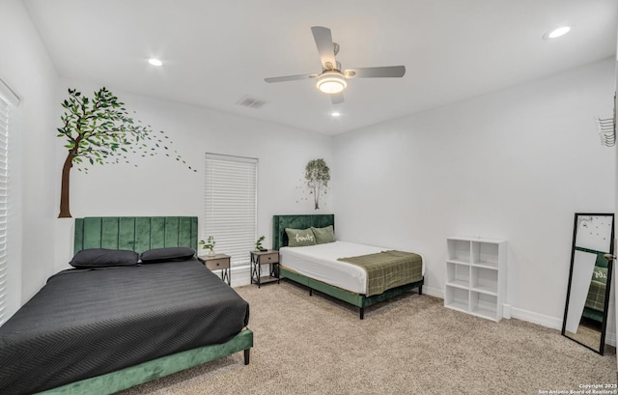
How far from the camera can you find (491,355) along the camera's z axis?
258 cm

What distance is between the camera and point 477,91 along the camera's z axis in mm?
3705

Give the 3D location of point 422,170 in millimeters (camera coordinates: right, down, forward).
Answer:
(1816, -433, 4488)

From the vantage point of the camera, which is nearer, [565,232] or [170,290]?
[170,290]

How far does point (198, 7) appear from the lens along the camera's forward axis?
219cm

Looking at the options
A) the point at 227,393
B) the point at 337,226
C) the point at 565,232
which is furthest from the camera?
the point at 337,226

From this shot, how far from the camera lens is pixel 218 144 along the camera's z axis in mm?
4613

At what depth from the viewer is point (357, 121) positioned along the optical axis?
16.6ft

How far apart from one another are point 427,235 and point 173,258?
368 cm

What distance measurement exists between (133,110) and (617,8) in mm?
5091

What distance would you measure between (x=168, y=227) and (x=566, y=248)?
496 cm

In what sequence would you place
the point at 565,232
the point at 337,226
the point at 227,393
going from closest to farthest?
1. the point at 227,393
2. the point at 565,232
3. the point at 337,226

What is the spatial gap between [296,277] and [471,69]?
361cm

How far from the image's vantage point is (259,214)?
502 centimetres

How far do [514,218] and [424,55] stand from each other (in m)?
2.29

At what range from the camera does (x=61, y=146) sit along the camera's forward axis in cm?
343

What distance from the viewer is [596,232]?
9.46 ft

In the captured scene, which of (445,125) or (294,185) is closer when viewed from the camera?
(445,125)

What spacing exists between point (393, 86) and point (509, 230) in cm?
233

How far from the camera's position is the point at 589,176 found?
2.97 metres

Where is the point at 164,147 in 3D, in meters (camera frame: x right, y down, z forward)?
(-2.12, -0.74, 4.12)

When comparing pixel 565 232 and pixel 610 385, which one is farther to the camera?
pixel 565 232

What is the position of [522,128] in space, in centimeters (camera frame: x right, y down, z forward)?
(263, -84, 345)
